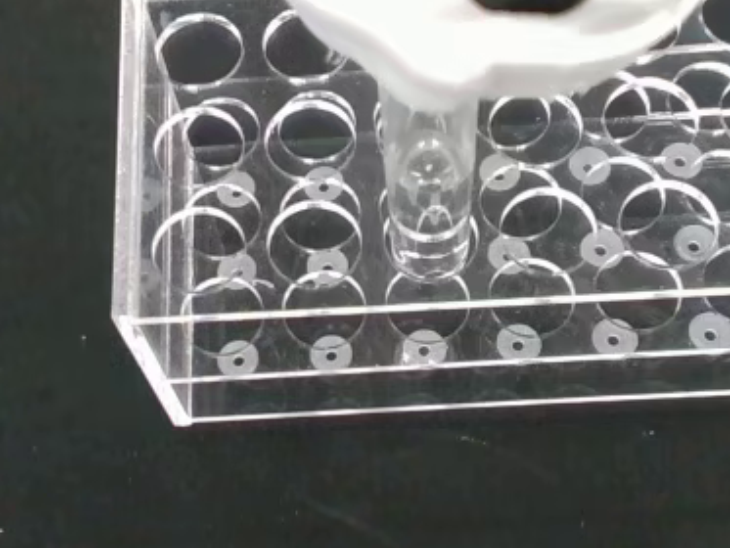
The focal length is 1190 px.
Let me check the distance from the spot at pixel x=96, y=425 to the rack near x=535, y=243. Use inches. Roughly 5 in.
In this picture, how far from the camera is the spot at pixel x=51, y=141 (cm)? Roughly 33 cm.
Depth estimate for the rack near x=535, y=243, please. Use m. Roughly 0.31 m.
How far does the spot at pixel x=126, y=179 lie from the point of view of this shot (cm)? Roughly 25 cm.
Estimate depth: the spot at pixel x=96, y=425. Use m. Roughly 0.30 m.
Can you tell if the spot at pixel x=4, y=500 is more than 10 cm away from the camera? Yes.
